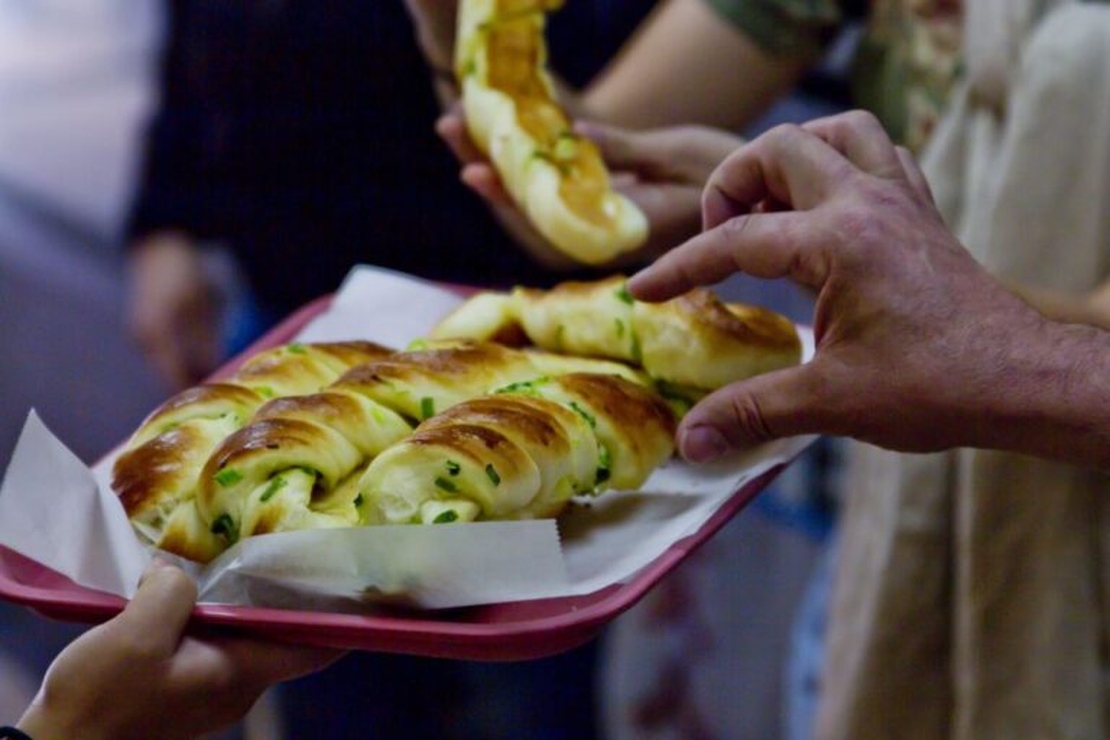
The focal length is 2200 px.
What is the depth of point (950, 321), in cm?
82.8
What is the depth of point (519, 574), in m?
0.822
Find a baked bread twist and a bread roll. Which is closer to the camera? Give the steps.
Baked bread twist: at (349, 434), depth: about 87.8 cm
Bread roll: at (639, 331), depth: about 97.2 cm
Comparison: 87.8 < 97.2
Answer: baked bread twist
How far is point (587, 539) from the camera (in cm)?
89.0
